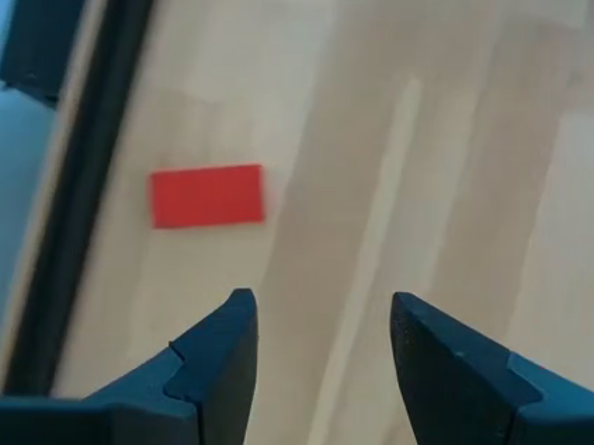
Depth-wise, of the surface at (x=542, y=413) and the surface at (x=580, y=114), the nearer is the surface at (x=542, y=413).
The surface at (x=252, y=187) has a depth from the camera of 24.6 centimetres.
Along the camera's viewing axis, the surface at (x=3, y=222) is 105.2 centimetres out.
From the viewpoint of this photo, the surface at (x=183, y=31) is 26.0 centimetres away.
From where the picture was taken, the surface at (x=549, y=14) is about 26.8 centimetres away.
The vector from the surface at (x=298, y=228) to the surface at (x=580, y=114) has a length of 17.6 centimetres.
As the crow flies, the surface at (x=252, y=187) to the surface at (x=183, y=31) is 10.0 centimetres.
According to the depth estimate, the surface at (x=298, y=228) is 25.8 centimetres from the camera.
